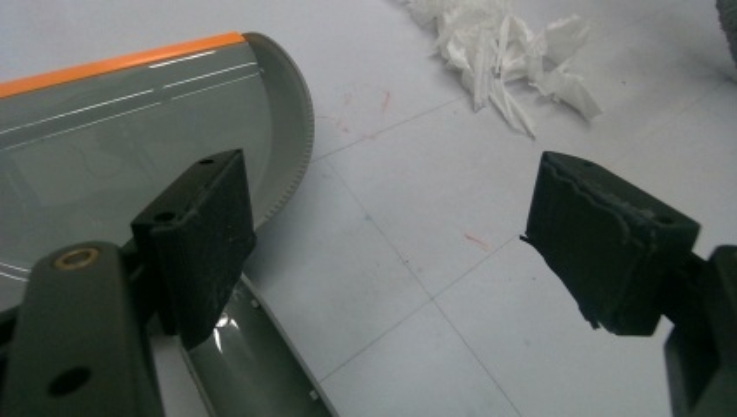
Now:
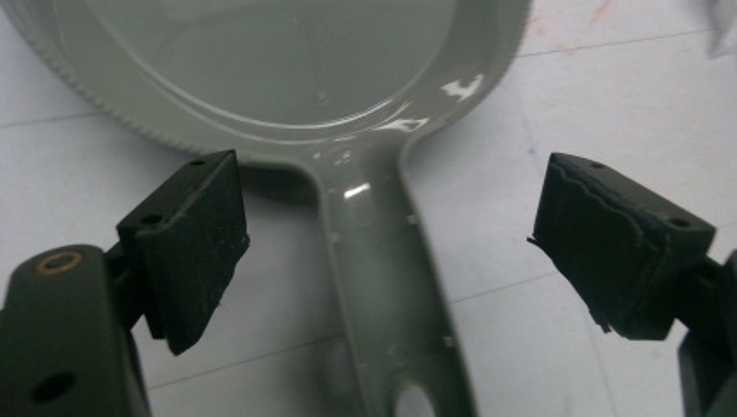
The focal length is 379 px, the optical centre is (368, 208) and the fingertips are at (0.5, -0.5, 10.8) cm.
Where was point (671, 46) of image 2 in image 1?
[444, 112]
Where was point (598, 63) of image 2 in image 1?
[397, 138]
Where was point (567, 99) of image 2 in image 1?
[382, 170]
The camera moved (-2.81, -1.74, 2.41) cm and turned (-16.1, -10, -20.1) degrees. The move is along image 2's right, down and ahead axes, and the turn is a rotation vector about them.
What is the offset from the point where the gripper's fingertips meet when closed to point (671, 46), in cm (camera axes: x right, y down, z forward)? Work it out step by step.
Match in image 1: (444, 112)
Lens distortion: small
Corrected for the turn = (444, 112) rotated by (16.1, 10, 20.1) degrees = (583, 31)
Disparity in x = 583 − 671 = -88 px
Pixels from centre = 583 − 368 = 215 px
Depth = (focal length × move right − pixels from centre × move ahead) / disparity = (379 × (-2.81) − 215 × 2.41) / (-88) = (-1064.99 − 518.15) / (-88) = -1583.14 / (-88) = 18.0 cm
Right of the camera ≈ 14.6 cm
Down from the camera ≈ -7.8 cm
Offset = (right, down, depth) − fingertips = (14.6, -7.8, 18.0) − (0.5, -0.5, 10.8) = (14.1, -7.3, 7.2) cm
Between the fingers? no
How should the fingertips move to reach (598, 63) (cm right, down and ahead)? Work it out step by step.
Match in image 1: (397, 138)
Lens distortion: small
Corrected for the turn = (397, 138) rotated by (16.1, 10, 20.1) degrees = (516, 45)
Disparity in x = 516 − 598 = -82 px
Pixels from centre = 516 − 368 = 148 px
Depth = (focal length × move right − pixels from centre × move ahead) / disparity = (379 × (-2.81) − 148 × 2.41) / (-82) = (-1064.99 − 356.68) / (-82) = -1421.67 / (-82) = 17.3 cm
Right of the camera = (x − centre x) × depth / focal length = (598 − 368) × 17.3 / 379 = 10.5 cm
Down from the camera = (y − centre y) × depth / focal length = (63 − 208) × 17.3 / 379 = -6.6 cm
Offset = (right, down, depth) − fingertips = (10.5, -6.6, 17.3) − (0.5, -0.5, 10.8) = (10.0, -6.1, 6.5) cm
Between the fingers? no
